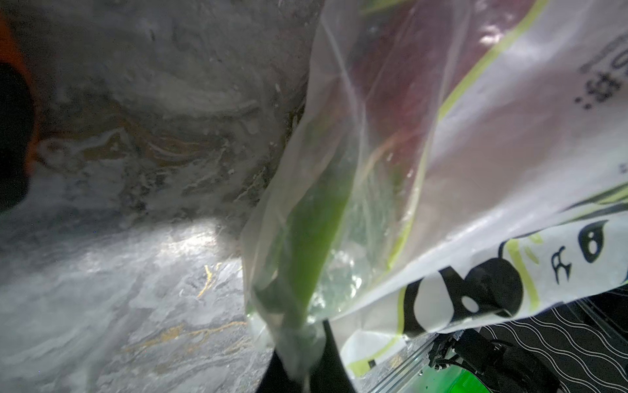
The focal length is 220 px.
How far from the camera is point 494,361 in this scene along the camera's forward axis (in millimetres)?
432

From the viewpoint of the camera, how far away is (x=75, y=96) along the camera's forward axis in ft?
0.235

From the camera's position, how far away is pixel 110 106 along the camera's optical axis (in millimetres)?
77

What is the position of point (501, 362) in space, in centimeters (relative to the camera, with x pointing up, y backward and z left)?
(-31.8, -42.5, -37.2)

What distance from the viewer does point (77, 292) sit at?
0.291 feet

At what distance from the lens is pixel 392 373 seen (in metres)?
0.342

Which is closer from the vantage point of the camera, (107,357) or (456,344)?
(107,357)

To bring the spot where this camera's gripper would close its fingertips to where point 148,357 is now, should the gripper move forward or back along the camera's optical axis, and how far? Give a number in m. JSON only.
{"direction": "forward", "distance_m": 0.018}

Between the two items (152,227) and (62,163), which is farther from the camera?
(152,227)

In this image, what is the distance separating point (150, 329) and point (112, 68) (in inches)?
4.35

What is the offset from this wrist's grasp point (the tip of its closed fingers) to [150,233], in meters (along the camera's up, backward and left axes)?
(0.031, -0.001, 0.070)

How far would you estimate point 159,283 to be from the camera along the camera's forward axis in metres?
0.104

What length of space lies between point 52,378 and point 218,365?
76mm

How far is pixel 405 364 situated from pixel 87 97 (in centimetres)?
47.6

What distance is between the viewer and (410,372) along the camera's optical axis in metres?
0.392

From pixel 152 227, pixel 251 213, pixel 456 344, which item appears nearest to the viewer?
pixel 152 227

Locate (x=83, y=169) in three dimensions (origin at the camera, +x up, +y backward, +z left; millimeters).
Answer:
(6, -78, 81)

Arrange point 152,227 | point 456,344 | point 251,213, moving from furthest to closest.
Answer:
1. point 456,344
2. point 251,213
3. point 152,227

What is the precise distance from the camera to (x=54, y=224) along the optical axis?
79mm

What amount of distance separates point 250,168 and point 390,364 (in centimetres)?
36.1

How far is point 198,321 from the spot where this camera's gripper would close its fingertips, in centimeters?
7.1

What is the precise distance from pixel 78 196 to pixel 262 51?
0.291 feet

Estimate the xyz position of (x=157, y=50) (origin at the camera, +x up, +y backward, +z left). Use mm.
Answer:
(46, -79, 55)

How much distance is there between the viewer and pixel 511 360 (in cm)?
42.0

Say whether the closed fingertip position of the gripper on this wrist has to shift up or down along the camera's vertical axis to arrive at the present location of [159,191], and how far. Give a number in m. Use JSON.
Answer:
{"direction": "up", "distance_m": 0.049}

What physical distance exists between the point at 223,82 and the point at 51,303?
106 mm

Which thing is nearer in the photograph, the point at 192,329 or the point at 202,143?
the point at 202,143
